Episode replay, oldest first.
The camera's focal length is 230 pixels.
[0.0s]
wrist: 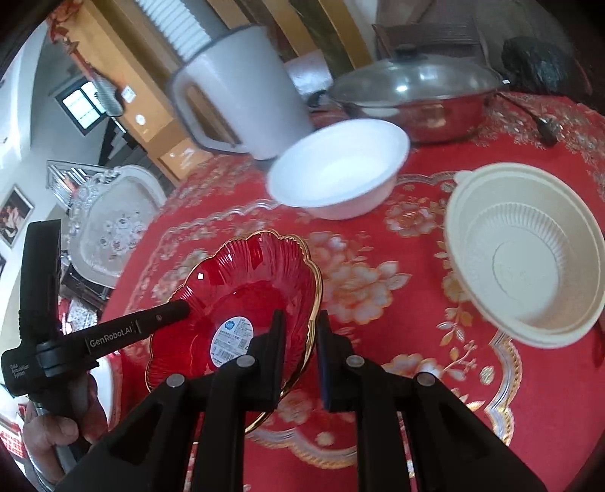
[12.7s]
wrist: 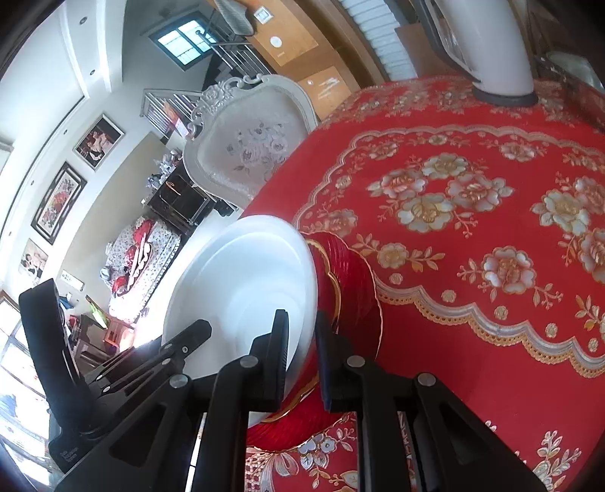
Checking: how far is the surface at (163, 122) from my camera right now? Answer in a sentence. Its depth is about 262.8 centimeters.
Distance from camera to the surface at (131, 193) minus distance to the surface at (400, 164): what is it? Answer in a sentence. It's 267.5 centimeters farther away.
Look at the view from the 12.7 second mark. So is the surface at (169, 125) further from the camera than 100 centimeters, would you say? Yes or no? Yes.
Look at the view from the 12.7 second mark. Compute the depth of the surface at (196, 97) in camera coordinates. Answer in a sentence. The surface at (196, 97) sits about 173.8 centimeters away.
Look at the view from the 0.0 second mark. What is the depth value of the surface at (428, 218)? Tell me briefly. 19.1 centimeters from the camera.
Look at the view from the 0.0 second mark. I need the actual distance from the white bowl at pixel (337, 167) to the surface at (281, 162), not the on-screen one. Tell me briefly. Straight line: 6.8 centimeters.
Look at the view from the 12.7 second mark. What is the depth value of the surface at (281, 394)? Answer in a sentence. It's roughly 7.2 centimeters from the lens.
